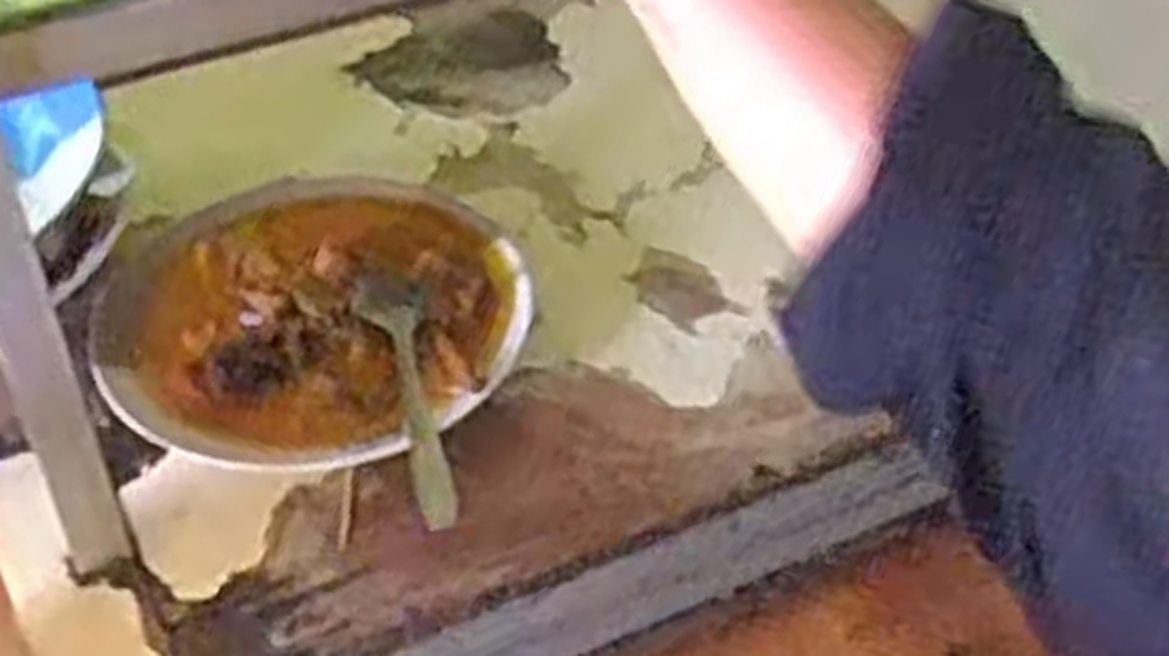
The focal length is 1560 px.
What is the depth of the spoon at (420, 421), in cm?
70.6
